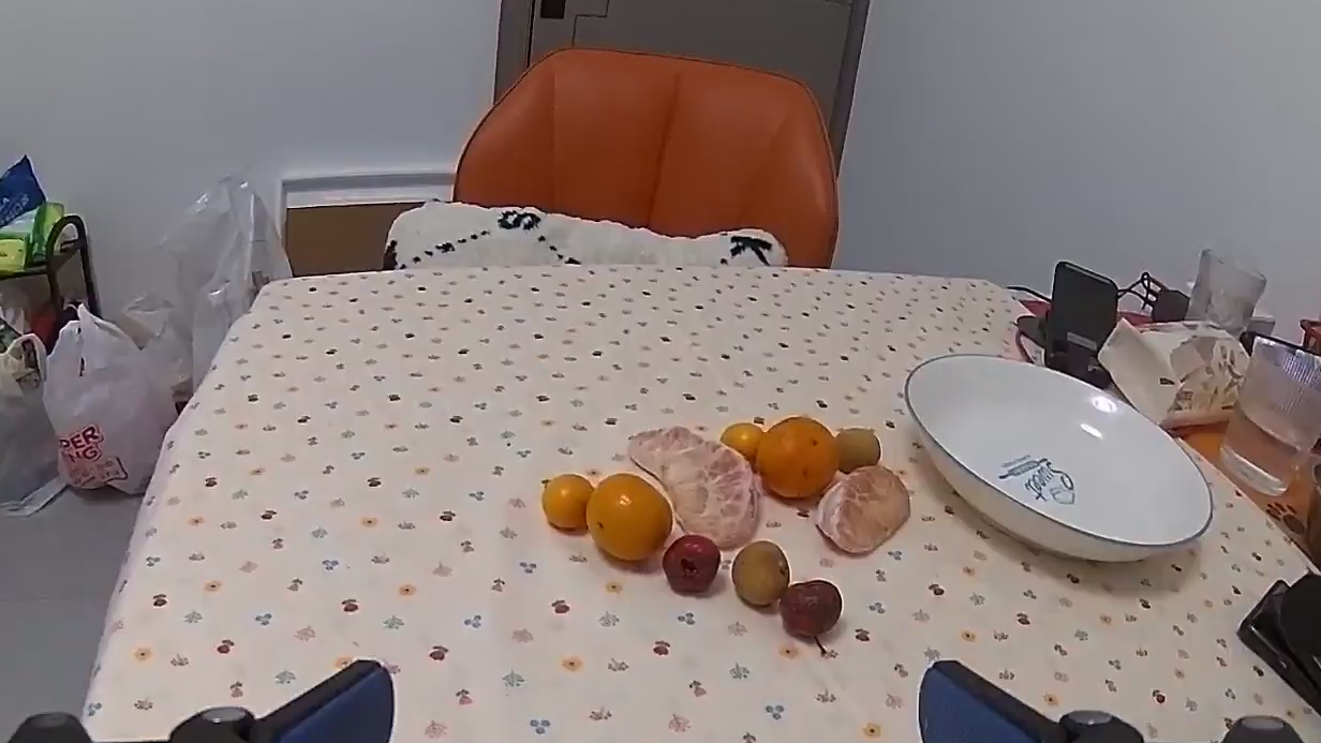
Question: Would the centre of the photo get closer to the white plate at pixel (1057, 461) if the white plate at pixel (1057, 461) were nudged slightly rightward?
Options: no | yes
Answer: no

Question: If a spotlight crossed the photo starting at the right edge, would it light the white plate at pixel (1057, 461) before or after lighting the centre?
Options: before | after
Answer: before

